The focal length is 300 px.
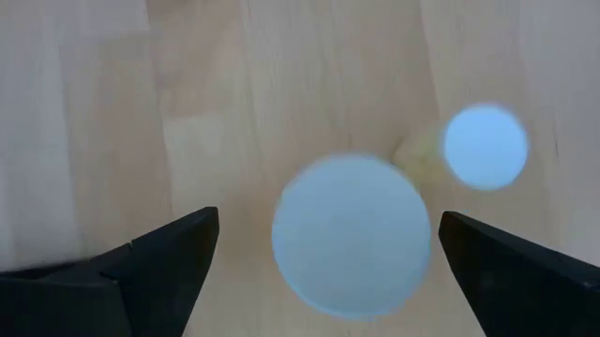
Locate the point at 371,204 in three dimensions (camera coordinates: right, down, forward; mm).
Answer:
(19, 9, 83)

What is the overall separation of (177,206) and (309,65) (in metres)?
0.097

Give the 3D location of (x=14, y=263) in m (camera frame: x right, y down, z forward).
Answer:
(-0.143, 0.046, 0.149)

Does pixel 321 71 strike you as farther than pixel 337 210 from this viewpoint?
Yes

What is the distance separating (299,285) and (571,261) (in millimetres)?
63

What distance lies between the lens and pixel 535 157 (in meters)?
0.153

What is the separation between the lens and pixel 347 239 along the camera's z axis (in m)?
0.082

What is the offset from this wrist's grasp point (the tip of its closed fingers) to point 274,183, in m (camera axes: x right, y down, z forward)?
(-0.024, -0.013, 0.042)

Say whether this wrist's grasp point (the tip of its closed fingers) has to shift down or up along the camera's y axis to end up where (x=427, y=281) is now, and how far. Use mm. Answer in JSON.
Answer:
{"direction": "down", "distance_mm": 36}

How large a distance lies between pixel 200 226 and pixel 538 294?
8.7 centimetres

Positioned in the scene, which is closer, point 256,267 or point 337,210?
point 337,210

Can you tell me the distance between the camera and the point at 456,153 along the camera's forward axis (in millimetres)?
92

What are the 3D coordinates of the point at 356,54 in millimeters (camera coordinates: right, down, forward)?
(28, -60, 155)

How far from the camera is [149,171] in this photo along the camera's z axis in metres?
0.152

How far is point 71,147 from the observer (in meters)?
0.152

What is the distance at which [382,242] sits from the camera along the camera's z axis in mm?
82

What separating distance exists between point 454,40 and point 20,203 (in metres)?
0.235

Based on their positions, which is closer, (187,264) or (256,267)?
(187,264)

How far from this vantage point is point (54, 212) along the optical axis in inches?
5.91

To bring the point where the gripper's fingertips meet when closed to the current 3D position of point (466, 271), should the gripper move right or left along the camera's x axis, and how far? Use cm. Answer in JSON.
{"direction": "right", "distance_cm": 3.9}

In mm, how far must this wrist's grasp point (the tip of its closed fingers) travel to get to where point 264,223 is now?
51

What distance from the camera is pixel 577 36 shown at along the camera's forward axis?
0.156 meters

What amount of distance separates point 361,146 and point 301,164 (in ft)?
0.103

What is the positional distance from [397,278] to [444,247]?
3.0 cm

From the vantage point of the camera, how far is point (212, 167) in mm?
152
